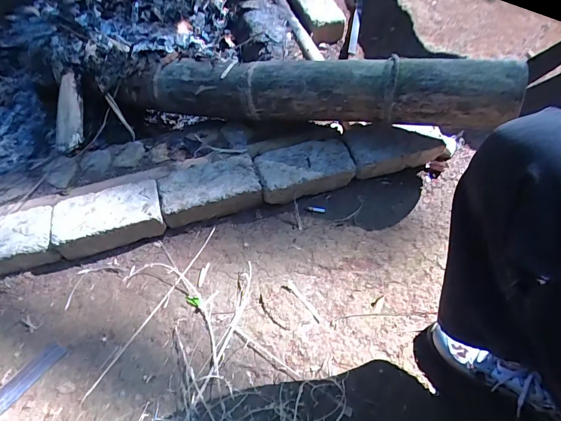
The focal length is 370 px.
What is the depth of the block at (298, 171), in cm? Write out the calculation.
Endpoints: (260, 183), (351, 158)
True size ~ 21.1 cm
Size in the image = sqrt((351 - 260)**2 + (183 - 158)**2) = 94 px
Distance from the camera = focal length * true size / size in the image = 370 * 21.1 / 94 = 83.1 cm
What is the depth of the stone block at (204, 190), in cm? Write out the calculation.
Endpoints: (161, 205), (259, 179)
True size ~ 22.4 cm
Size in the image = sqrt((259 - 161)**2 + (205 - 179)**2) = 101 px
Distance from the camera = focal length * true size / size in the image = 370 * 22.4 / 101 = 82.1 cm
